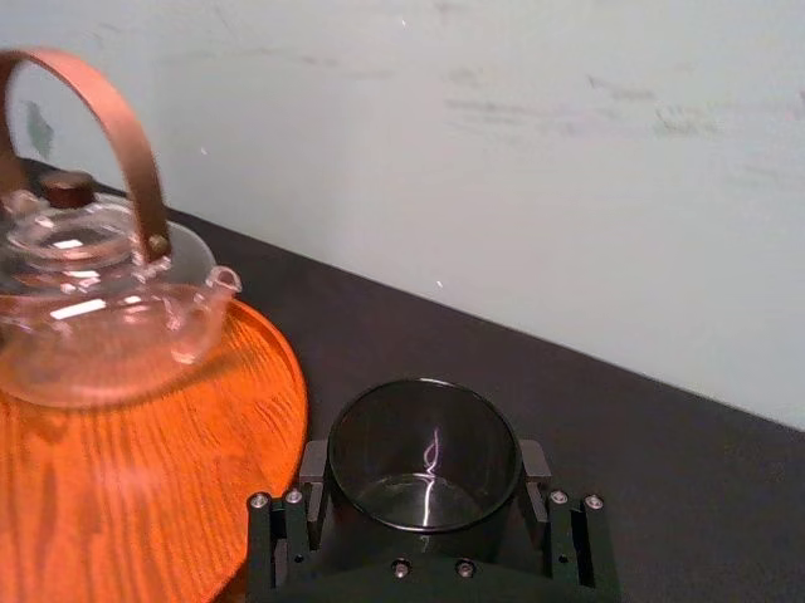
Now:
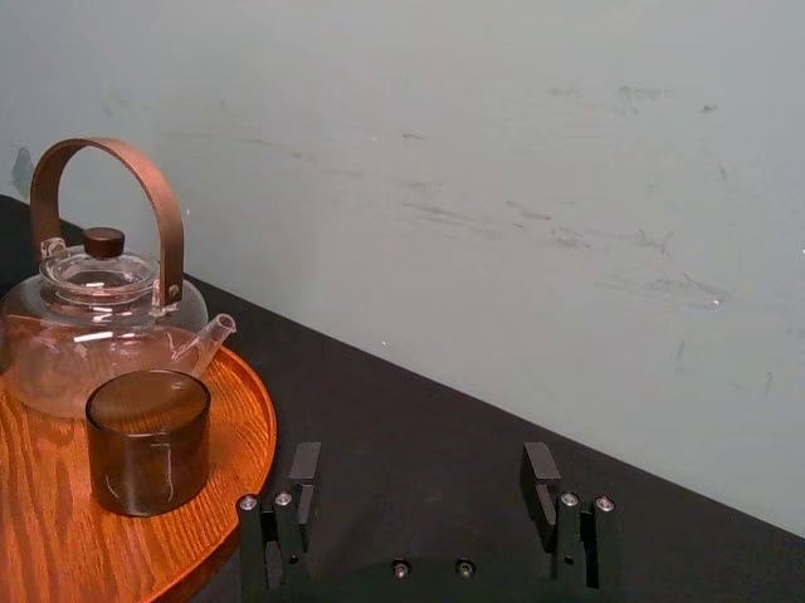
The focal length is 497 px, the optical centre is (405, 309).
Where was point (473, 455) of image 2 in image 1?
[559, 420]
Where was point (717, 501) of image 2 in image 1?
out of view
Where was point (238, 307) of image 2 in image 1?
[268, 254]
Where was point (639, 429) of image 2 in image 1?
[783, 373]
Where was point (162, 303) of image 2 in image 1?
[147, 260]
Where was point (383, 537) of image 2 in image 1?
hidden
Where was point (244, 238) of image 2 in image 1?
[266, 173]
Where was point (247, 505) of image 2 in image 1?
on the gripper
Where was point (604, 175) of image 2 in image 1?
[740, 14]
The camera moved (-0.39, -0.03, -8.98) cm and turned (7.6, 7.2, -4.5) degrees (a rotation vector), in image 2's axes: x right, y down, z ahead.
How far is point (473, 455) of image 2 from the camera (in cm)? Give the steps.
In image 1: (559, 420)
Lens distortion: small
With the camera's turn undone = (559, 420) rotated by (-7.6, -7.2, 4.5) degrees = (486, 497)
Parallax in y = 497 − 455 = 42 px
Pixels from centre = 497 − 309 = 188 px
Depth = (focal length × move down − pixels from centre × move ahead) / parallax = (497 × (-0.03) − 188 × (-8.98)) / 42 = (-14.91 − (-1688.24)) / 42 = 1673.33 / 42 = 39.8 cm
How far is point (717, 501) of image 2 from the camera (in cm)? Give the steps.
In image 1: out of view, so can't triangulate
Estimated depth ≈ 40.5 cm
